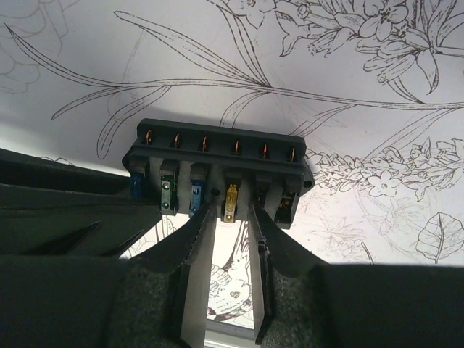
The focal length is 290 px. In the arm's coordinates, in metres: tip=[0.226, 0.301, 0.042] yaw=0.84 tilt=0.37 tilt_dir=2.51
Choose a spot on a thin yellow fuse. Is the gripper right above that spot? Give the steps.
Thin yellow fuse: pixel (233, 193)
Spot straight below the gripper: (223, 206)
Error right in the image ≈ 0.005 m
Error up in the image ≈ 0.007 m
Image right, in the arm's axes = (cos(yaw), sin(yaw)) = (cos(0.84), sin(0.84)) = (0.667, 0.745)
Image up, in the arm's axes = (-sin(yaw), cos(yaw)) = (-0.745, 0.667)
Move = error right * image right + error up * image up = 0.005 * (0.667, 0.745) + 0.007 * (-0.745, 0.667) = (-0.002, 0.008) m
Target = tip + move = (0.226, 0.301) + (-0.002, 0.008) = (0.224, 0.309) m
Distance to move = sqrt((-0.002)^2 + 0.008^2) = 0.008 m
Lined up (within 0.02 m)? 0.008 < 0.02, so yes
